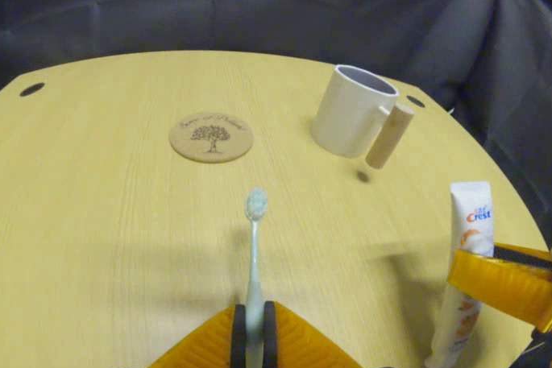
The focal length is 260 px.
Prompt: Can you tell whether the round cork coaster at 209,136 is broader than 4 centimetres? Answer in JSON.
Response: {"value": true}

Prompt: checking depth order, the round cork coaster at 209,136 or the slim white plastic toothbrush at 256,204 nearer the camera? Answer in JSON.
Response: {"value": "slim white plastic toothbrush"}

Prompt: I need to know which is nearer the camera, the toothpaste tube at 471,192 or the white cup at 360,96. Answer in JSON.
Response: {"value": "toothpaste tube"}

